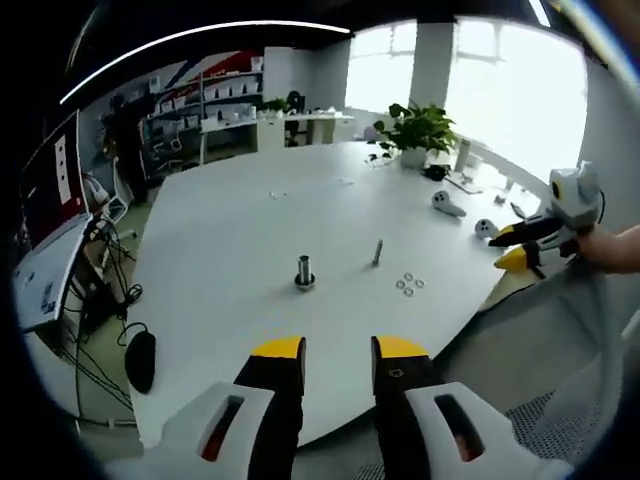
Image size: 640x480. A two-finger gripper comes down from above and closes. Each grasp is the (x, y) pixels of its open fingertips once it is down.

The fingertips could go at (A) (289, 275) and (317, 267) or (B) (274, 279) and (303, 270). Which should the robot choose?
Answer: A

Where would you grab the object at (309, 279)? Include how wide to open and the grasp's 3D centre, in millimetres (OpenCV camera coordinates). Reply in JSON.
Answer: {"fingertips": [[291, 273], [318, 271]], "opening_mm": 44, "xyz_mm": [-50, 47, 344]}

